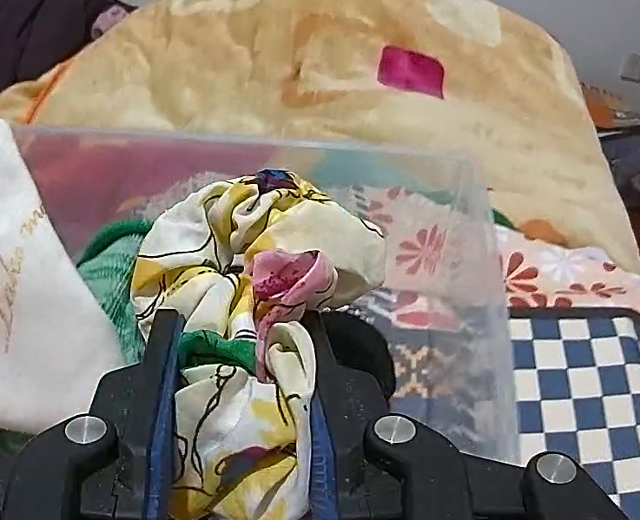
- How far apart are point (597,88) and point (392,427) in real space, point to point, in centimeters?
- 163.9 centimeters.
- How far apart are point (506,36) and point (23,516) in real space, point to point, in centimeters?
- 77.2 centimeters.
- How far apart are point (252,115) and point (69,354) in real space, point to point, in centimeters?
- 50.7 centimeters.
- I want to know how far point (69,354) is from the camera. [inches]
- 4.9 inches.
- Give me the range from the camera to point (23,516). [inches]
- 2.2 inches.
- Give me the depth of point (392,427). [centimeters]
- 8.3 centimeters.
